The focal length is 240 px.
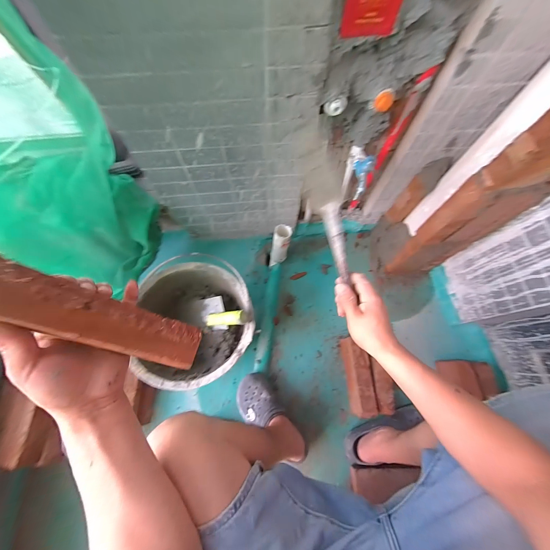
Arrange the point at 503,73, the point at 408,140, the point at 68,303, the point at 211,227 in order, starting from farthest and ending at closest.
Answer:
the point at 211,227, the point at 408,140, the point at 503,73, the point at 68,303

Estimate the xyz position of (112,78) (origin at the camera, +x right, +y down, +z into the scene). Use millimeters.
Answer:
(-262, -316, 391)

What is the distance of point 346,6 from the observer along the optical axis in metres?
0.345

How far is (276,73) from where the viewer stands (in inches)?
16.09

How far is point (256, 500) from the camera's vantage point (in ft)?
1.085

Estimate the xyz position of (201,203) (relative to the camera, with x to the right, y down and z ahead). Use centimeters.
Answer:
(-21.8, -21.3, 72.0)

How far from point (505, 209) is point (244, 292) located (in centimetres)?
64.0

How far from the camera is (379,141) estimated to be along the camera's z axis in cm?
62.7

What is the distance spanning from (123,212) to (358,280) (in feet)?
1.965

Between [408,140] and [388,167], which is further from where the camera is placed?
[388,167]

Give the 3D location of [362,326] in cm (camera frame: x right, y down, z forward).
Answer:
(13.7, 8.1, 37.8)

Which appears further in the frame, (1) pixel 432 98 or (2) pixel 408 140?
(2) pixel 408 140

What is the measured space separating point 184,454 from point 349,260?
2.727ft

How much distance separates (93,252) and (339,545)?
808 millimetres

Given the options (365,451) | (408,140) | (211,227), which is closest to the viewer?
(408,140)

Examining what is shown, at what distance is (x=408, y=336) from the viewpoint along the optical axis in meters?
0.844

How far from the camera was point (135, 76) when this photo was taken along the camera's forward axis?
1.283 ft

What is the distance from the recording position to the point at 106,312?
0.238 meters

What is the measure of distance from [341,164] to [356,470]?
2.813 ft

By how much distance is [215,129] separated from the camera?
1.630ft

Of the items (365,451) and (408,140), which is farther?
(365,451)

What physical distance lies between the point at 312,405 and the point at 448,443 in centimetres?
48.3

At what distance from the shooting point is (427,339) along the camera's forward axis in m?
0.856
